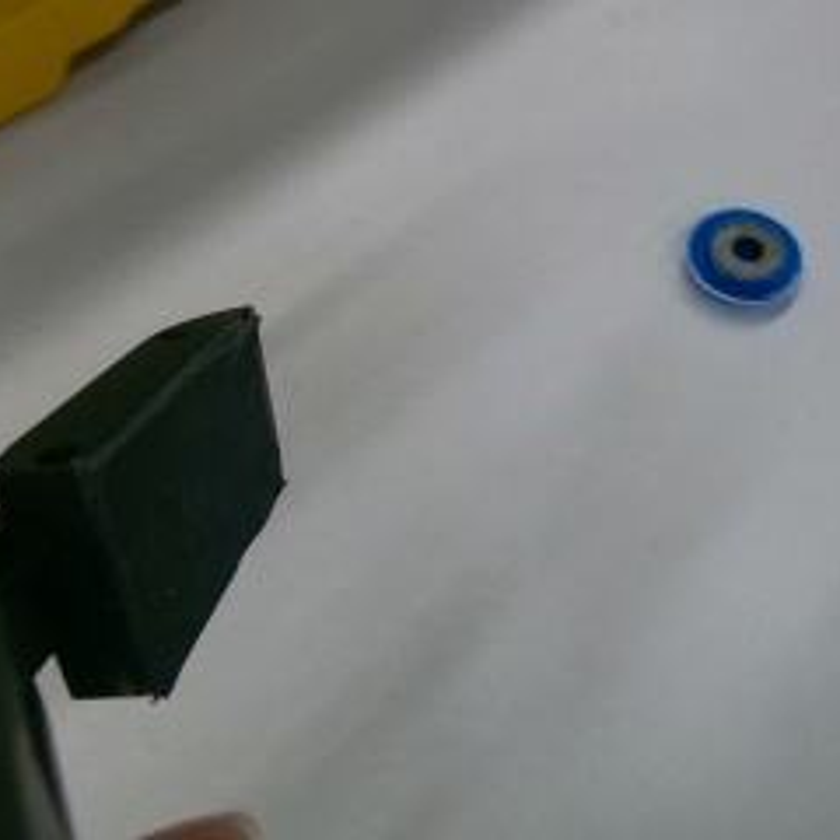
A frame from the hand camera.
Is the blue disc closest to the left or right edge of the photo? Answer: Right
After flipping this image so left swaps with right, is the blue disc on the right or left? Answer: Left
